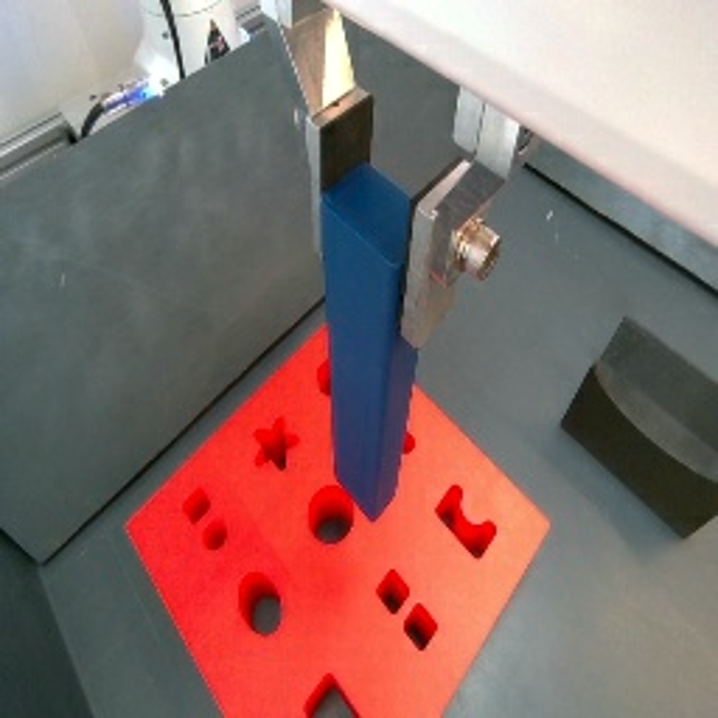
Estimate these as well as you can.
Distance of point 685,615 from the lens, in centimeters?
Approximately 33.9 cm

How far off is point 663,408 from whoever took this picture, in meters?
Approximately 0.412 m

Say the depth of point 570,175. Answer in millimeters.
Approximately 574 mm

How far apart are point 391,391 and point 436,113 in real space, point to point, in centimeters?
Approximately 46.7 cm

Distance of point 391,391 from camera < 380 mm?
Yes

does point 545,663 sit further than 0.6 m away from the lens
No

